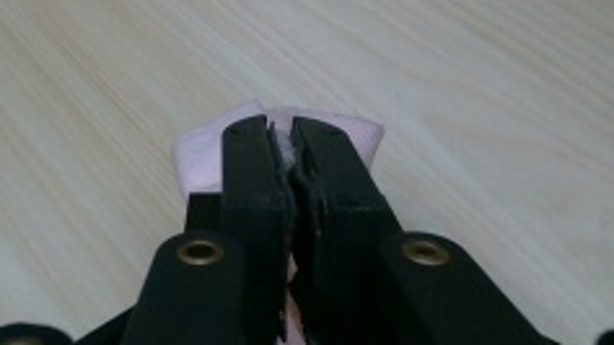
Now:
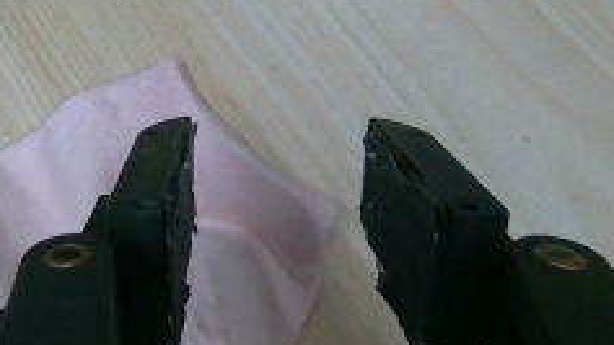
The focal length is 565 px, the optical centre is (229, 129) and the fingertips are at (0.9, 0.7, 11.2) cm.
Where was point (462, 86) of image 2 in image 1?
[356, 73]
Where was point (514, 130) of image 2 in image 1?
[389, 90]
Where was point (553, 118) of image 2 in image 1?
[411, 81]
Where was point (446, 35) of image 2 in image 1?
[343, 47]
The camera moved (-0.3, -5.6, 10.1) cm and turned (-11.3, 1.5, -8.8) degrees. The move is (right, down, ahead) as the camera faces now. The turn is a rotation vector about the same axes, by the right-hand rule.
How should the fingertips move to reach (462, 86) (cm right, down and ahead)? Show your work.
Same point in image 1: (356, 73)
Lens distortion: small
With the camera's turn undone = (356, 73) rotated by (11.3, -1.5, 8.8) degrees = (361, -22)
Shift in y = -22 - 86 = -108 px
Pixels from centre = -22 - 129 = -151 px
Depth = (focal length · move down - pixels from centre · move ahead) / shift = (565 · (-5.6) - (-151) · 10.1) / (-108) = (-3164 - (-1525.1)) / (-108) = -1638.9 / (-108) = 15.2 cm
Right of the camera = (x - centre x) · depth / focal length = (462 - 229) · 15.2 / 565 = 6.3 cm
Down from the camera = (y - centre y) · depth / focal length = (86 - 129) · 15.2 / 565 = -1.2 cm
Offset = (right, down, depth) - fingertips = (6.3, -1.2, 15.2) - (0.9, 0.7, 11.2) = (5.4, -1.9, 4.0) cm
Between the fingers? no
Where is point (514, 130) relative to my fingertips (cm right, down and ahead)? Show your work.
Same point in image 1: (389, 90)
Lens distortion: small
With the camera's turn undone = (389, 90) rotated by (11.3, -1.5, 8.8) degrees = (390, 1)
Shift in y = 1 - 130 = -129 px
Pixels from centre = 1 - 129 = -128 px
Depth = (focal length · move down - pixels from centre · move ahead) / shift = (565 · (-5.6) - (-128) · 10.1) / (-129) = (-3164 - (-1292.8)) / (-129) = -1871.2 / (-129) = 14.5 cm
Right of the camera = (x - centre x) · depth / focal length = (514 - 229) · 14.5 / 565 = 7.3 cm
Down from the camera = (y - centre y) · depth / focal length = (130 - 129) · 14.5 / 565 = 0.0 cm
Offset = (right, down, depth) - fingertips = (7.3, 0.0, 14.5) - (0.9, 0.7, 11.2) = (6.4, -0.7, 3.3) cm
Between the fingers? no
